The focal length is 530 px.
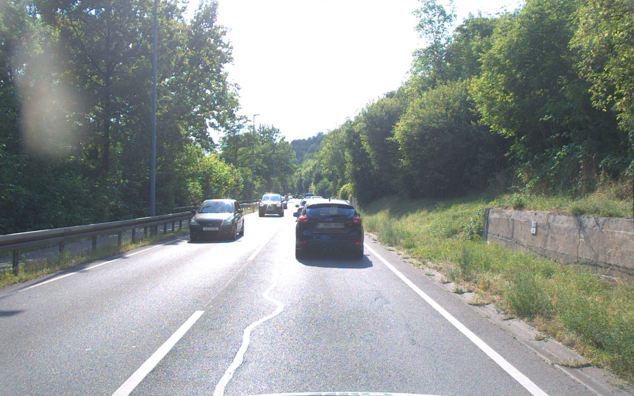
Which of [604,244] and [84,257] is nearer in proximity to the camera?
[604,244]

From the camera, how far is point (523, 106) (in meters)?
17.6

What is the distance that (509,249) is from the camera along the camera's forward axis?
1233 cm

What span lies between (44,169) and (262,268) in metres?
11.7

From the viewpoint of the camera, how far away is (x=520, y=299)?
7.51 metres

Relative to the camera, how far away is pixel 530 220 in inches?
470

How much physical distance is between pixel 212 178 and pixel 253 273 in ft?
129

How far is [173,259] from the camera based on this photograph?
1328 centimetres

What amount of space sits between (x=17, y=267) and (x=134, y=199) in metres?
17.7

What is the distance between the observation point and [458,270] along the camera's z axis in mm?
10719

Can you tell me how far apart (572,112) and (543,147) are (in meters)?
5.16

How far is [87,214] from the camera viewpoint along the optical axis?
76.2 ft

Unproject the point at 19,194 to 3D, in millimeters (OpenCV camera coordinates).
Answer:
(-9624, -3, 16943)

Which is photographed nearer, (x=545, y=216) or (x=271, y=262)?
(x=545, y=216)

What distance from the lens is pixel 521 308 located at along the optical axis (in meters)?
7.34

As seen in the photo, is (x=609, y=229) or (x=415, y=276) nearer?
(x=609, y=229)

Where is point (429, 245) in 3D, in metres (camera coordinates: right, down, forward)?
(3.16, 1.43, 15.75)

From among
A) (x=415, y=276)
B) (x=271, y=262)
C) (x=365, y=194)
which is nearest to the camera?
(x=415, y=276)

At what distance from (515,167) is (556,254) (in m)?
10.7

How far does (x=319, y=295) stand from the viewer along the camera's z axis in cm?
834

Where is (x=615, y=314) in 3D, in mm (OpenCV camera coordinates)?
(3583, 1392, 6515)

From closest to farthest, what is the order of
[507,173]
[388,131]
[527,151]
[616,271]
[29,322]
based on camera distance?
[29,322] → [616,271] → [527,151] → [507,173] → [388,131]

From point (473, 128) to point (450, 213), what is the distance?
6.06 meters
